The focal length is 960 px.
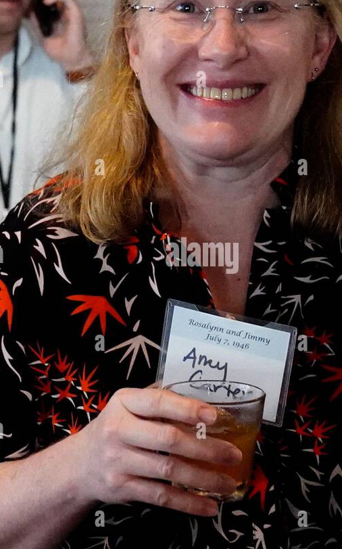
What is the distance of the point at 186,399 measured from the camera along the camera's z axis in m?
0.84

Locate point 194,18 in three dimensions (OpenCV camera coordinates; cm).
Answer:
(3, -28, 105)

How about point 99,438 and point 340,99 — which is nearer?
point 99,438

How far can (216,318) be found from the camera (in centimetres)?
105

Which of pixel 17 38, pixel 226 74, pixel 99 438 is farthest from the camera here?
pixel 17 38

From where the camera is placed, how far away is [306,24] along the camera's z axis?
43.3 inches

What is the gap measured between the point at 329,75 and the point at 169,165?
0.25m

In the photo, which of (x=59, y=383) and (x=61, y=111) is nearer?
(x=59, y=383)

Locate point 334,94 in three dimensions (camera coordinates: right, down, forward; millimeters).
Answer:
(209, -229, 1224)

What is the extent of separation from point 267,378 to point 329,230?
8.4 inches

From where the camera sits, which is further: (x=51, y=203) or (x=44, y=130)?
(x=44, y=130)

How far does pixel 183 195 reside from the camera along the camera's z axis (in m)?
1.15

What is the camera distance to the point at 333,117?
48.1 inches

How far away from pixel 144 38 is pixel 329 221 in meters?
0.31

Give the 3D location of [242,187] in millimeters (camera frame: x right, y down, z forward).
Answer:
(86, -104, 1147)

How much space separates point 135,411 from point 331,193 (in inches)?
18.0

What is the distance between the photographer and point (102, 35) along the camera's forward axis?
4.26ft

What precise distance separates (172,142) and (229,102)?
90mm

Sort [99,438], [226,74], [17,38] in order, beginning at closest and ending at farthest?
[99,438]
[226,74]
[17,38]

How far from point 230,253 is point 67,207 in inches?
7.9

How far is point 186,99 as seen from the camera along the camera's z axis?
1063 mm

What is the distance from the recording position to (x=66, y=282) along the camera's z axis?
42.0 inches

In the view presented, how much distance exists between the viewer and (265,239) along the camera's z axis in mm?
1132
